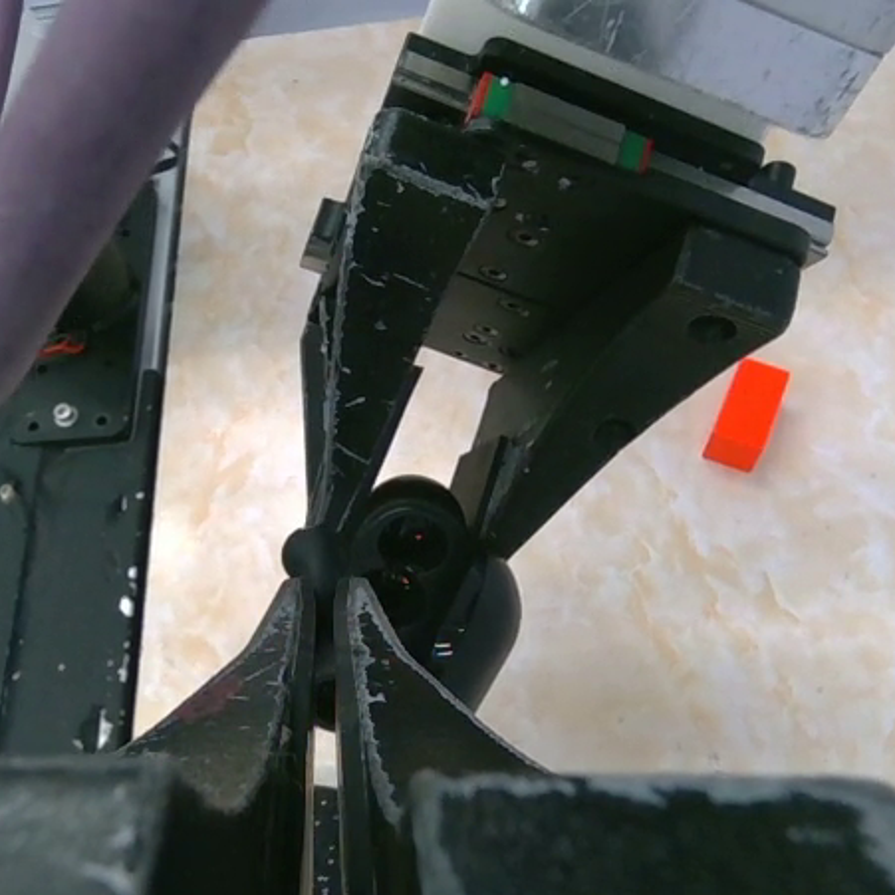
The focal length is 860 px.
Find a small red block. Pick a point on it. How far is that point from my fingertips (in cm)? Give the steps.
Where the fingertips would meet: at (330, 601), depth ≈ 14.9 cm
Small red block: at (747, 415), depth ≈ 42.1 cm
Ahead = object depth − fingertip depth = 42.1 − 14.9 = 27.2 cm
Right of the fingertips ≈ 19.8 cm
Down from the fingertips ≈ -5.3 cm
Straight-line distance = √(ahead² + right² + down²) = √(27.2² + 19.8² + (-5.3)²) = 34.1 cm
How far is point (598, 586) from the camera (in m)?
0.415
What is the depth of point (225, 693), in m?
0.093
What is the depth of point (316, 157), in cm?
57.1
